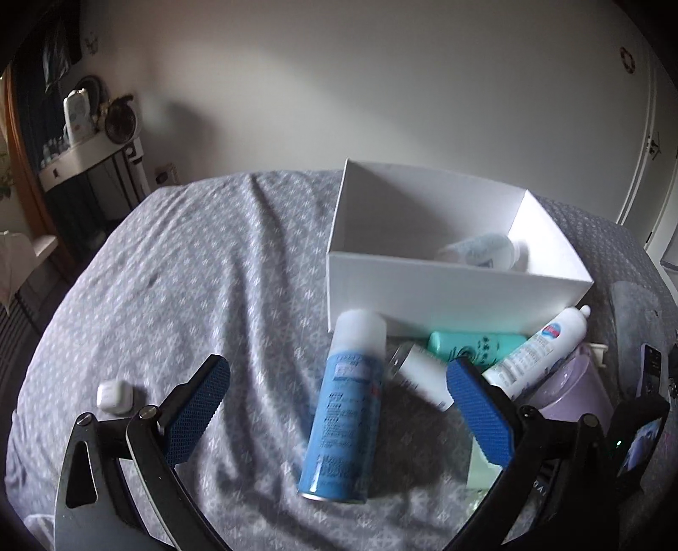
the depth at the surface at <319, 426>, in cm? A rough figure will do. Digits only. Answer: 16
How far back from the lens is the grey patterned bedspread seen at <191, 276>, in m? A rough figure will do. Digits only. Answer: 0.32
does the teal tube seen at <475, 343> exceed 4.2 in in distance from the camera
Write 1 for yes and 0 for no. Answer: 1
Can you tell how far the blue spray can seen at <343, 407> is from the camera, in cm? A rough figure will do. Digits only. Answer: 17
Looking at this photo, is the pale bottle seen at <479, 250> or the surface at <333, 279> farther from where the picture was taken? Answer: pale bottle seen at <479, 250>
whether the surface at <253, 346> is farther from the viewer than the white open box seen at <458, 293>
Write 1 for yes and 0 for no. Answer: 1
